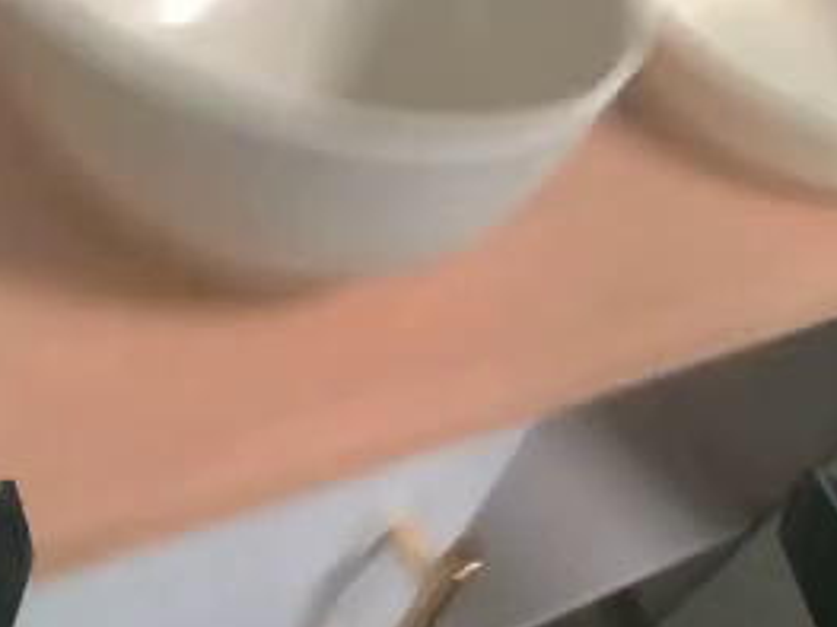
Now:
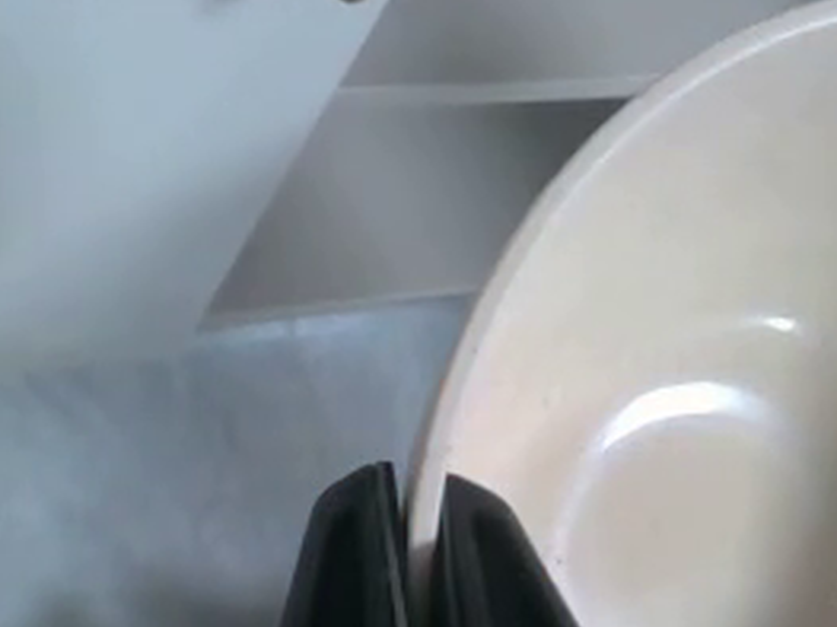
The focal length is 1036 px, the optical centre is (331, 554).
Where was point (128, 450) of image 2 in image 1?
out of view
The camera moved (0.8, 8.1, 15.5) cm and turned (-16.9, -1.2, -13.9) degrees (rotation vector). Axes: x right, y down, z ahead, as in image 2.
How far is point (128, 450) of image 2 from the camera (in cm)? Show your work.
Same point in image 1: out of view, so can't triangulate
Depth ≈ 79.0 cm
